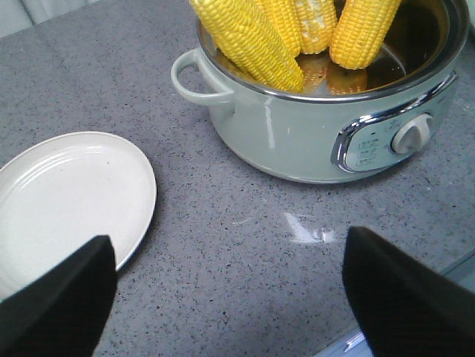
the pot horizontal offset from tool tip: right: 75 mm
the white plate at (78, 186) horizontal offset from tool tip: left: 163 mm
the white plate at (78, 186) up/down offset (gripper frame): down: 104 mm
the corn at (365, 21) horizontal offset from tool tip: right: 136 mm
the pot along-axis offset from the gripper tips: 186 mm
